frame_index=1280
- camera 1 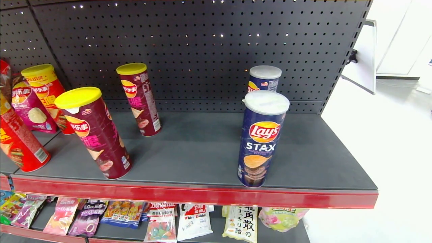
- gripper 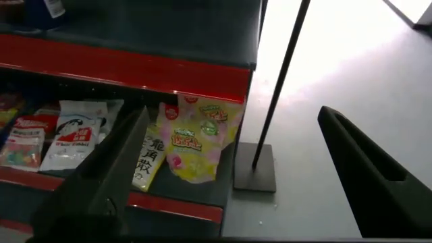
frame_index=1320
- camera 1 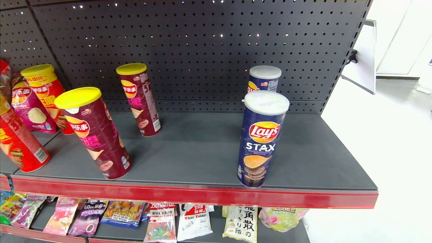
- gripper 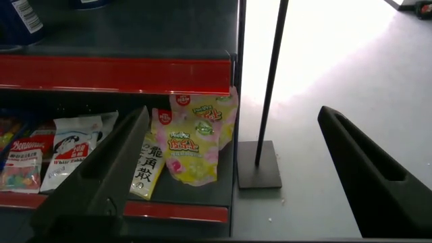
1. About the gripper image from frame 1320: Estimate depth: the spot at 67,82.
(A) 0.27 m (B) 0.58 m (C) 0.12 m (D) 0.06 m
(A)
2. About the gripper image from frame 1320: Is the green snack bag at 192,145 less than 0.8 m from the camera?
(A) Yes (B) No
(A)
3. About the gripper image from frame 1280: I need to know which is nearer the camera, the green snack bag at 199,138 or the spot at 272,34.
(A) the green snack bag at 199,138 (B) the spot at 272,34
(A)
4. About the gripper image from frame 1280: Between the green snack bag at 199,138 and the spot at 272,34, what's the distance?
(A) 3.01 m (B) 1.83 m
(B)
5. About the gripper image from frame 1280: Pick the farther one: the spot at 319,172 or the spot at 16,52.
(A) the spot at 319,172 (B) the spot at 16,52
(A)
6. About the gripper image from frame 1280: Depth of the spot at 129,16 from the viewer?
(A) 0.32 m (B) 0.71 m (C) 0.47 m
(A)
